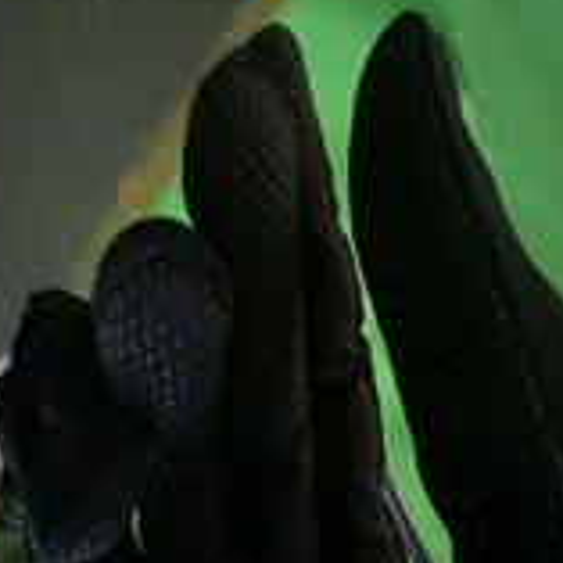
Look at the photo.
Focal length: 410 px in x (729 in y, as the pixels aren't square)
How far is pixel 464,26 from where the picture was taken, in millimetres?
1246

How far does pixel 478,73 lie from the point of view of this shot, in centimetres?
127.1

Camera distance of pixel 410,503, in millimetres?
1373

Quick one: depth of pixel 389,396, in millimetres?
1352

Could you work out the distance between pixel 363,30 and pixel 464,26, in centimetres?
29.6

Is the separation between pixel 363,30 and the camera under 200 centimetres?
Yep

